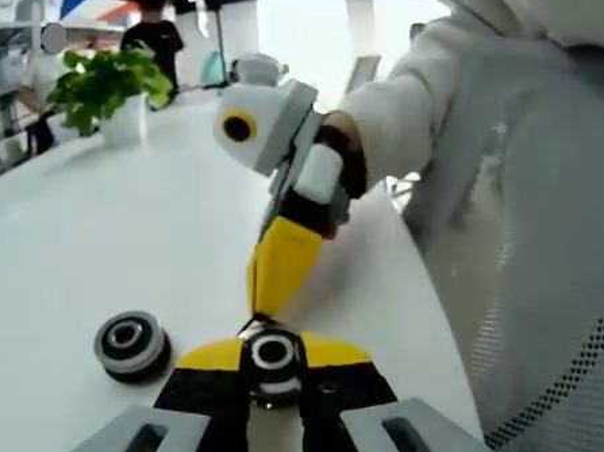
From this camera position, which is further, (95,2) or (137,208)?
(95,2)

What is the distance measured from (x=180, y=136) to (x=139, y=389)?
655mm

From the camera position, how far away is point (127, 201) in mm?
316

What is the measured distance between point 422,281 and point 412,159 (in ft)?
0.365

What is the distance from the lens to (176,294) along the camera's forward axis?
178 millimetres

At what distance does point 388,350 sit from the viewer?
14.0 cm

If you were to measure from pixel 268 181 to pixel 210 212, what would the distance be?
9.3cm

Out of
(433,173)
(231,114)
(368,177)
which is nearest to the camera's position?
(231,114)

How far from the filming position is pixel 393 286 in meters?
0.183

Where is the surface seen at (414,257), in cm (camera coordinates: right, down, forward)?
(8.7, 2.5, 21.0)

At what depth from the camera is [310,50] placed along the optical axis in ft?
14.205

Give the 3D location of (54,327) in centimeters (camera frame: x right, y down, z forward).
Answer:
(-16.9, 7.6, 13.6)

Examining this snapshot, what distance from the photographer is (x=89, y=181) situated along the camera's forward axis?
405 millimetres

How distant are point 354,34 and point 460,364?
5.361 meters

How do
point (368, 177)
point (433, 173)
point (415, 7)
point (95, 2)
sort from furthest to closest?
point (415, 7) → point (95, 2) → point (433, 173) → point (368, 177)

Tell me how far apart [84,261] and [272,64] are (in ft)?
0.779

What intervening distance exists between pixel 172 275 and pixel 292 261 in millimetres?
108

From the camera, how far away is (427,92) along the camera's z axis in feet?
0.724

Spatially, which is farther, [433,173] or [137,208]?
[137,208]

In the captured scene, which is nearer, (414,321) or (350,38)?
(414,321)

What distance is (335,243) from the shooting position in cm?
23.1

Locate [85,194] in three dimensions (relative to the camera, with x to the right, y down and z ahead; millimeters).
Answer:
(-330, -44, 348)

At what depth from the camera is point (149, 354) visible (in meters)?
0.115
